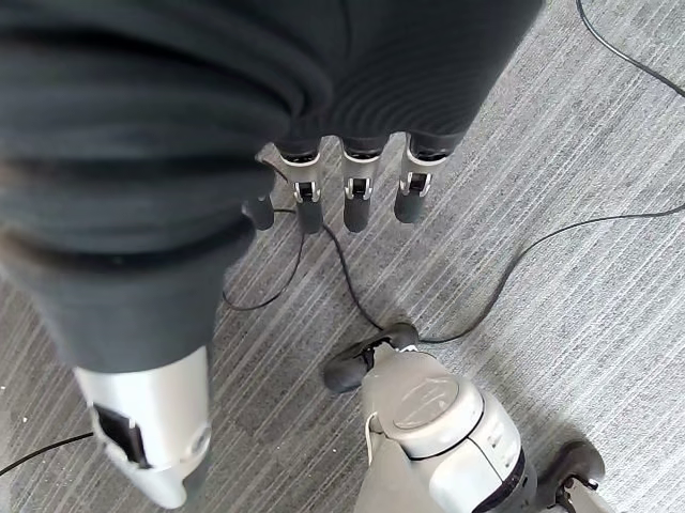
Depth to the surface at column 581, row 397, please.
I'd say 54.2 cm.
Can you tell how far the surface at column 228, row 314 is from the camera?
Roughly 63.4 cm.
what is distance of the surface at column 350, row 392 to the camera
Maybe 59.6 cm.
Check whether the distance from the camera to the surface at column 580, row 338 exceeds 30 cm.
Yes.
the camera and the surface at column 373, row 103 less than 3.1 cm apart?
No.
